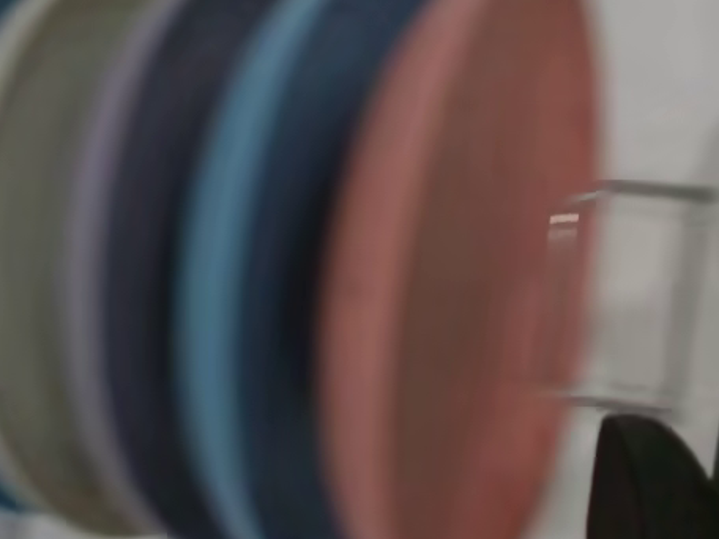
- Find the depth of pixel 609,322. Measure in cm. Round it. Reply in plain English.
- It's 34 centimeters away.
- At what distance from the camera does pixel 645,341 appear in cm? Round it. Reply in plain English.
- Close to 34 centimeters.
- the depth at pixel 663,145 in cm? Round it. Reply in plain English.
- 34 centimeters.
